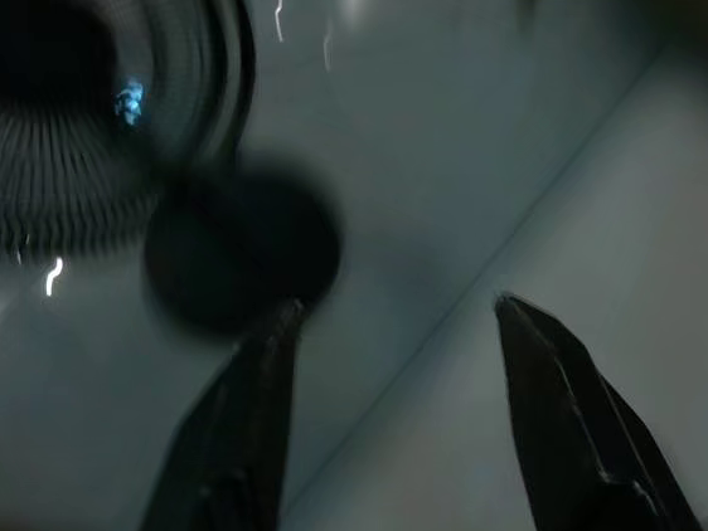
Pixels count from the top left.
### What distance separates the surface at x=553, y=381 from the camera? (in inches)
That's 3.3 in.

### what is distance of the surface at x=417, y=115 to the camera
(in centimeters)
It's 84.0 cm away.

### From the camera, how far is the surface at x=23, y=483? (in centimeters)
The surface at x=23, y=483 sits about 80.5 cm away.

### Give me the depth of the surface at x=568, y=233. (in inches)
Roughly 31.4 in.

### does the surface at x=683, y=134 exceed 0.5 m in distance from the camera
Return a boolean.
true

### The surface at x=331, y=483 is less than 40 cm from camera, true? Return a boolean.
false

